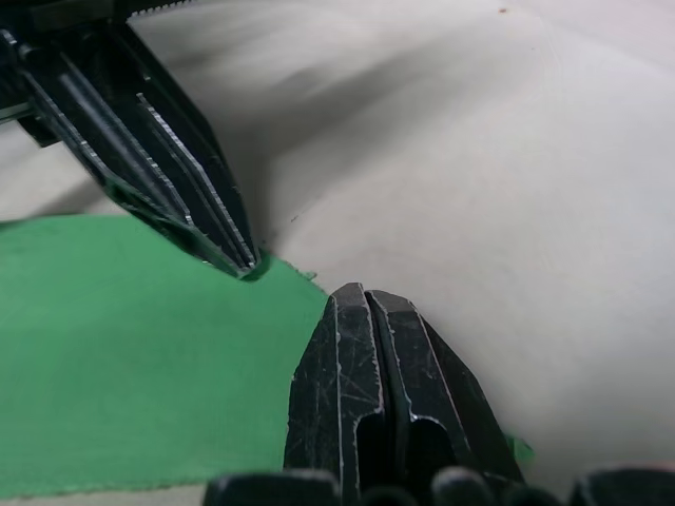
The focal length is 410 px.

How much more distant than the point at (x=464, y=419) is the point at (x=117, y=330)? 4.2 centimeters
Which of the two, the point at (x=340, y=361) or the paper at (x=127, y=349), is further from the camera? the paper at (x=127, y=349)
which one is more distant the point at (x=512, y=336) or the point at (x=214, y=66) the point at (x=214, y=66)
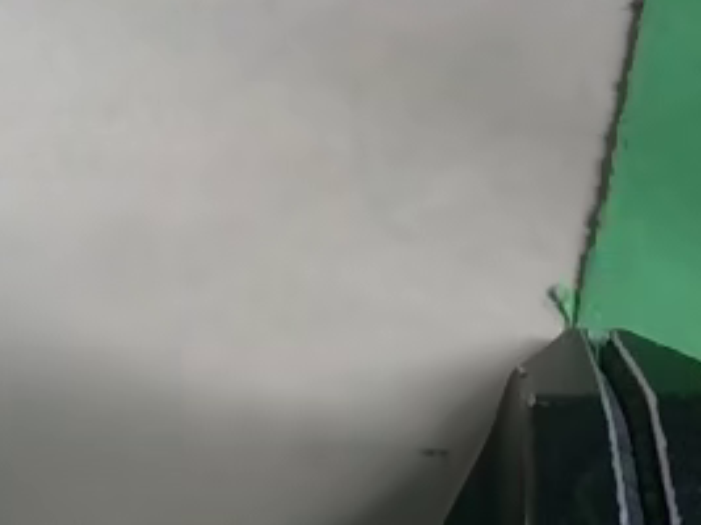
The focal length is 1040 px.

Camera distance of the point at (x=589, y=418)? 6.9 centimeters
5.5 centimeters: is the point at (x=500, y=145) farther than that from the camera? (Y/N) Y
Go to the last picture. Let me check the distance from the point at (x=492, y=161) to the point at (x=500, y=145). 0.2 centimeters
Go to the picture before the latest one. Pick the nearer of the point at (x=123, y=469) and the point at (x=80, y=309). the point at (x=123, y=469)
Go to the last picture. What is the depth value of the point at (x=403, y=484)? 9.2 centimeters
